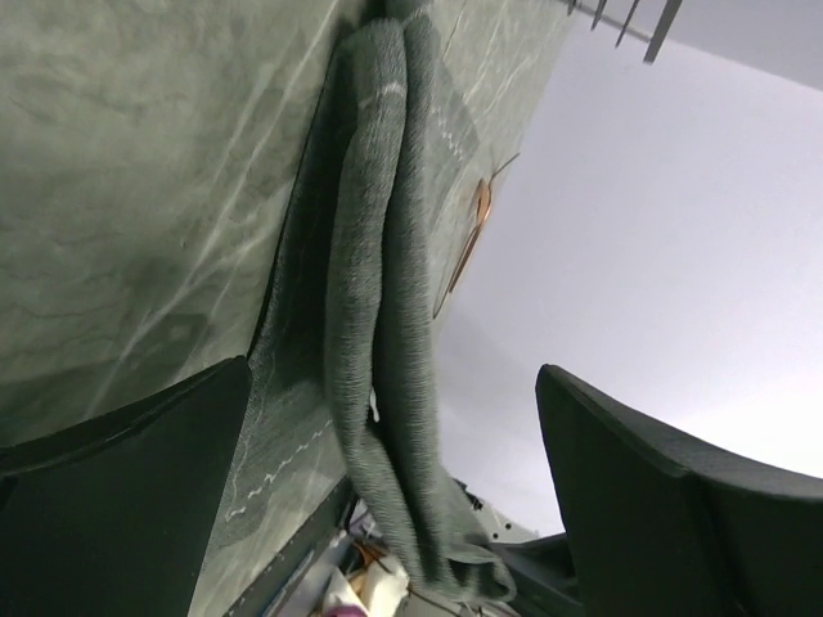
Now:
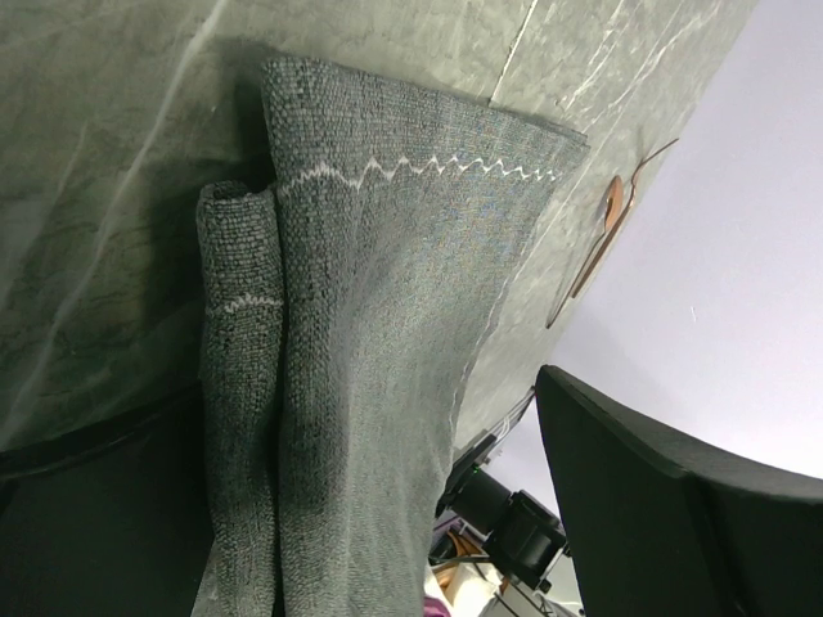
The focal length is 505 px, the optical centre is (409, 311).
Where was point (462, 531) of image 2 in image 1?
[366, 540]
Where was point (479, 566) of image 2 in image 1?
[386, 565]
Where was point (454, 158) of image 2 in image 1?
hidden
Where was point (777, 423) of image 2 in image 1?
[612, 383]
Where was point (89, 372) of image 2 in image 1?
[250, 210]
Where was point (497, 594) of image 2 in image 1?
[406, 594]
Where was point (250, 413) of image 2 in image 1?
moved
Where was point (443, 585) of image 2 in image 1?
[357, 592]
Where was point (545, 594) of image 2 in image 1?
hidden
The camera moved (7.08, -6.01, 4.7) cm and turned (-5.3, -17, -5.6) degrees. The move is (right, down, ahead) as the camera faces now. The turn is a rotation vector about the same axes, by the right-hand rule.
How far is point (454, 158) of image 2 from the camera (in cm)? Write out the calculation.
Same point in image 1: hidden, so can't triangulate
Depth ≈ 16.9 cm
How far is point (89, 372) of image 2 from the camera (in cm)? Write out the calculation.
Same point in image 1: (250, 210)
Lens distortion: small
Without the rotation = (250, 210) rotated by (5.3, 17, 5.6) degrees = (415, 158)
Disparity in x = 415 - 89 = 326 px
Pixels from centre = 415 - 409 = 6 px
Depth = (focal length × move right - pixels from centre × move ahead) / disparity = (505 × 7.08 - 6 × 4.7) / 326 = (3575.4 - 28.2) / 326 = 3547.2 / 326 = 10.9 cm
